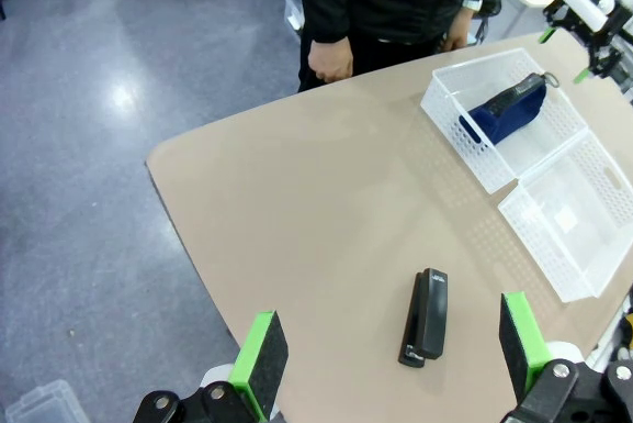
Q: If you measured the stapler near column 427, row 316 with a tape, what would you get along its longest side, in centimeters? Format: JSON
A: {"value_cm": 12.1}
